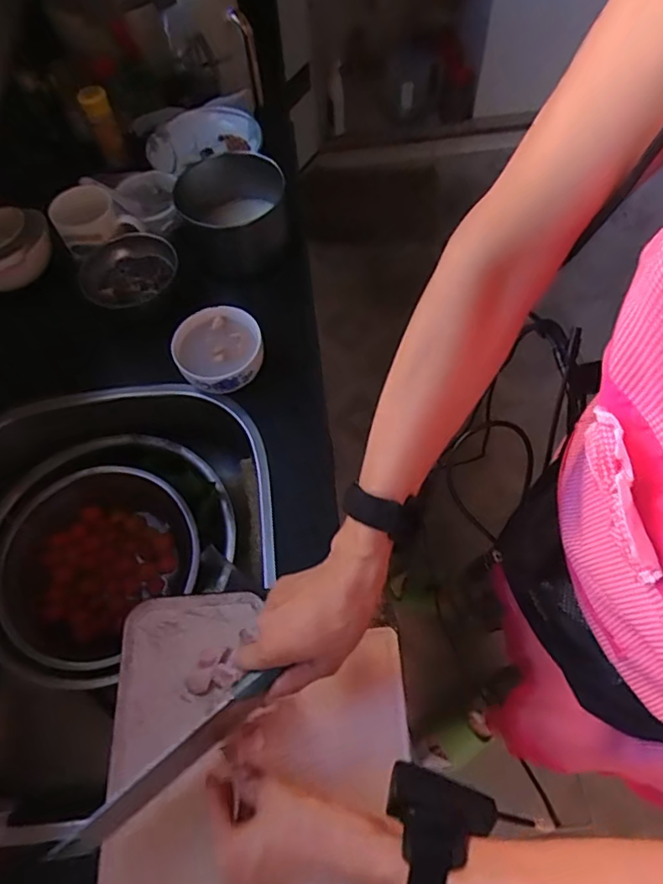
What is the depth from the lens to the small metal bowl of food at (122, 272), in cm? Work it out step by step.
Opposite edges: (77, 272), (177, 272)
Physical size across the line of sight ≈ 12.6 cm
Size in pixels = 177 - 77 = 100 px
Focal length ≈ 550 px
Depth = focal length * physical size / size in pixels = 550 * 12.6 / 100 = 69.3 cm
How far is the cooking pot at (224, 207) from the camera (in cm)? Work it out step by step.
Opposite edges: (230, 152), (230, 278)
Physical size across the line of sight ≈ 16.7 cm
Size in pixels = 278 - 152 = 126 px
Depth = focal length * physical size / size in pixels = 550 * 16.7 / 126 = 72.9 cm
